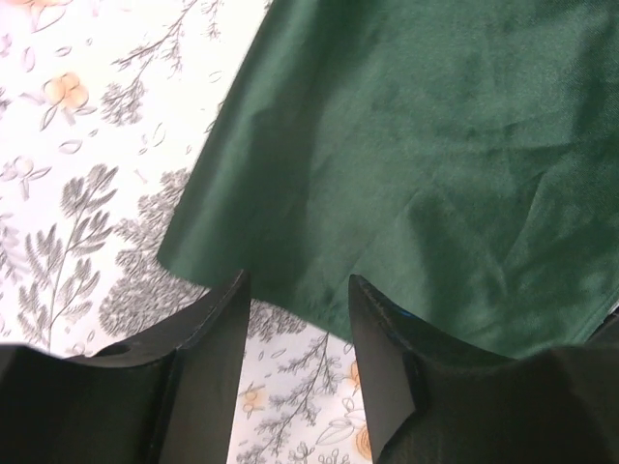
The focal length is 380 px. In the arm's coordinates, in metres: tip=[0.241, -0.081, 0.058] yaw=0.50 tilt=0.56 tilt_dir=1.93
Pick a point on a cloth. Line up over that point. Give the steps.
Cloth: at (422, 147)
Going straight down, the gripper lands at: (292, 244)
Offset right in the picture ≈ 0.061 m
Offset up in the picture ≈ 0.047 m
Picture right, in the arm's axes = (cos(yaw), sin(yaw)) = (cos(0.50), sin(0.50)) = (0.878, 0.479)
Picture up, in the arm's axes = (-sin(yaw), cos(yaw)) = (-0.479, 0.878)
Move = offset right × picture right + offset up × picture up = 0.061 × (0.878, 0.479) + 0.047 × (-0.479, 0.878) = (0.031, 0.070) m
Goal = tip + move = (0.241, -0.081) + (0.031, 0.070) = (0.272, -0.011) m
Length of the move = √(0.031² + 0.070²) = 0.077 m
Lined up before moving (within 0.02 m)? 0.077 ≥ 0.02, so no
